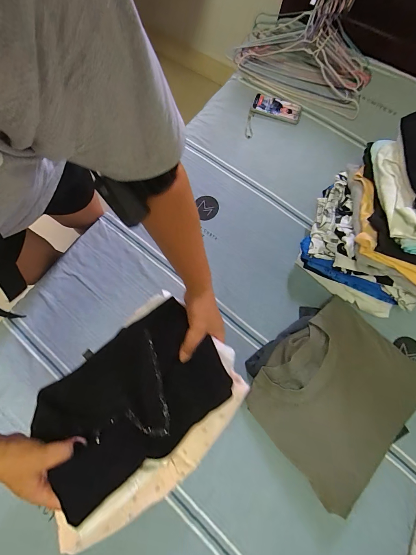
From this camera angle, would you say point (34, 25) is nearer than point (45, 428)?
Yes

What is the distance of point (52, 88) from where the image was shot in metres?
0.12

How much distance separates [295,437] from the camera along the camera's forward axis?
59.3 centimetres

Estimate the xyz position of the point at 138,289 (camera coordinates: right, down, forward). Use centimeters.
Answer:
(-17.7, 2.1, 65.8)

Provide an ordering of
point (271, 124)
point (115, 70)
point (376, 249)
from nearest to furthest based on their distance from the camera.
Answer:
point (115, 70)
point (376, 249)
point (271, 124)

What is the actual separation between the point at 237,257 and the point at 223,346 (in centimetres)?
30.7

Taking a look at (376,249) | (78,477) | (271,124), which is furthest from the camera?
(271,124)

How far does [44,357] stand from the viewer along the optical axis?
0.61 meters

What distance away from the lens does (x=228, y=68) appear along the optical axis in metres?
1.27

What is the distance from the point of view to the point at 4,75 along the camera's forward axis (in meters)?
0.10

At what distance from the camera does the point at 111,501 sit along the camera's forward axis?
375mm

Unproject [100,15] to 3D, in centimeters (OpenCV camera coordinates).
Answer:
(-5.6, -13.8, 11.7)

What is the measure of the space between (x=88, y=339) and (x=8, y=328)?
0.600 ft

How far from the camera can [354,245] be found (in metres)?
0.57

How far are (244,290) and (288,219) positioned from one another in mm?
230

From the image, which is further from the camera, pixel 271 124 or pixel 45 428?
pixel 271 124

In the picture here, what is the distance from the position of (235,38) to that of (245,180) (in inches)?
35.41

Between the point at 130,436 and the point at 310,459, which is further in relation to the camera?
the point at 310,459

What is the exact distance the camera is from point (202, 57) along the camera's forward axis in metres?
1.25

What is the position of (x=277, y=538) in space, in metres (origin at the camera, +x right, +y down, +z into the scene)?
(0.130, 0.506, 0.639)

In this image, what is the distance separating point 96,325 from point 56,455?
0.988 feet

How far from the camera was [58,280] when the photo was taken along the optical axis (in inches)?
25.11

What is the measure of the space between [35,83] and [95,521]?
46.0 centimetres
